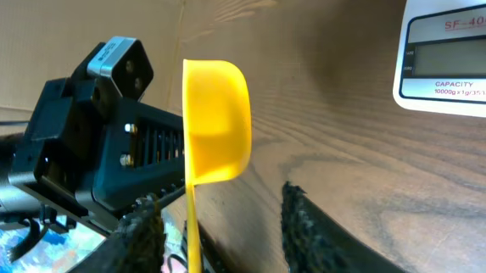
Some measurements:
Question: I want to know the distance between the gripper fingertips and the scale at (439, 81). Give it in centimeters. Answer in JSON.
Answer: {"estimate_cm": 17.4}

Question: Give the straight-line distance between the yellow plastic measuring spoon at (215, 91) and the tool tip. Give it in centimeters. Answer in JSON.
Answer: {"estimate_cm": 6.0}

